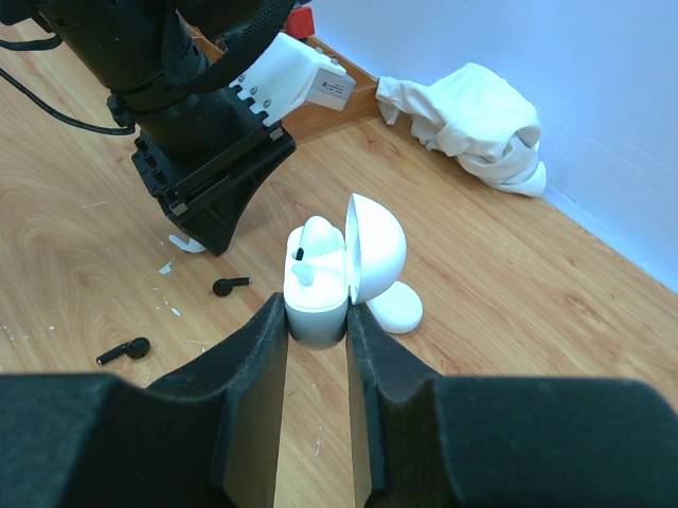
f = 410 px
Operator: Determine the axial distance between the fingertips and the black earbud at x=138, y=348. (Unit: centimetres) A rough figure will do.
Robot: Approx. 5 centimetres.
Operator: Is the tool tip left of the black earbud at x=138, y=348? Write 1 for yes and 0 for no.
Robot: 0
